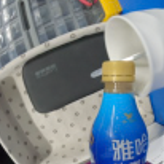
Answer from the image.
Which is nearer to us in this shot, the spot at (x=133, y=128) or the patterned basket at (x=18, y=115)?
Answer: The spot at (x=133, y=128)
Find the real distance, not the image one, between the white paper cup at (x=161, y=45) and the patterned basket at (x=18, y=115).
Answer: 34.1 centimeters
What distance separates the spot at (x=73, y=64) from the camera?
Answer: 25.5 centimeters
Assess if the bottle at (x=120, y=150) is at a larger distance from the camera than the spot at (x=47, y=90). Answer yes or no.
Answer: No
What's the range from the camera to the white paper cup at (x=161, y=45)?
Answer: 8.7 centimeters
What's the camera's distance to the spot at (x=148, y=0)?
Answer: 16.9 centimeters
